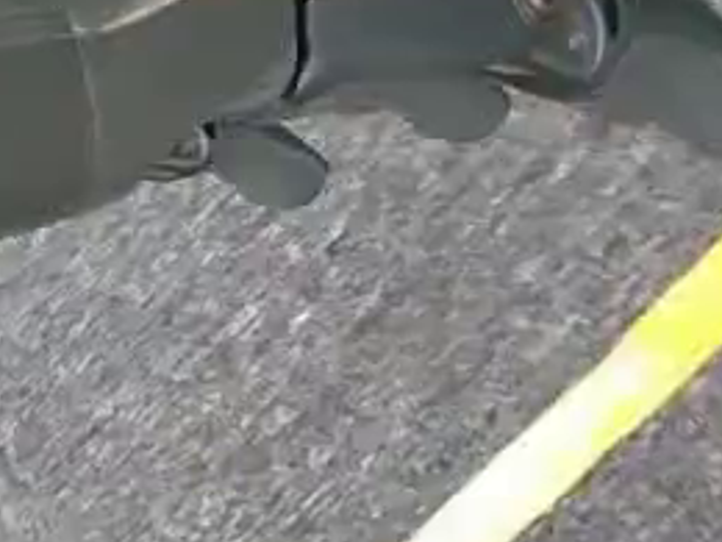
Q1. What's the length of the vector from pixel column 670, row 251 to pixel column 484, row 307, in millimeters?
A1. ~65 millimeters

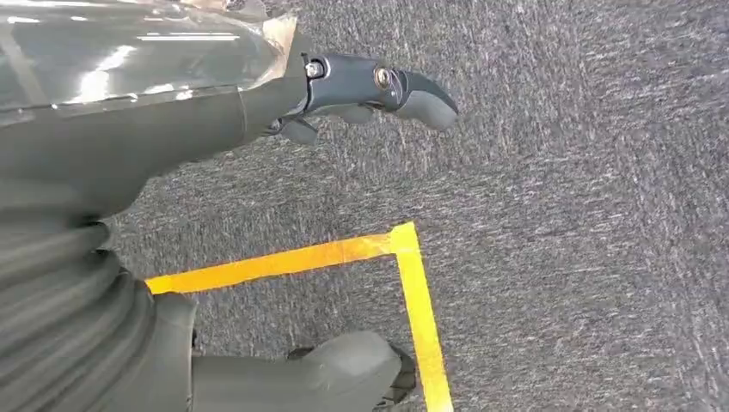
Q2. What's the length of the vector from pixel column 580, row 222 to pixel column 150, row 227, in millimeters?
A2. ~489 millimeters

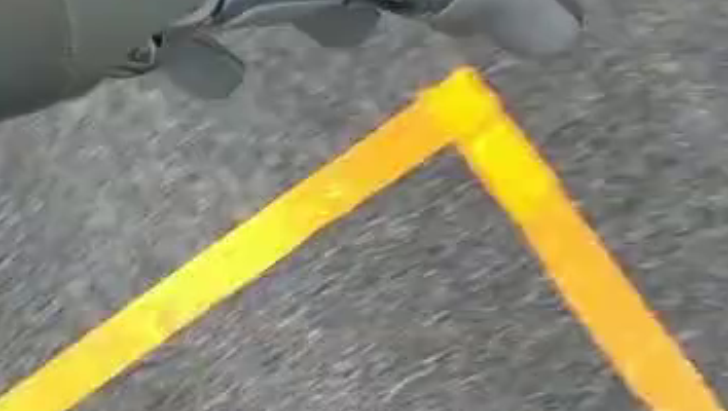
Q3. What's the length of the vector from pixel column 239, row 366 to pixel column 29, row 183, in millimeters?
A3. ~140 millimeters

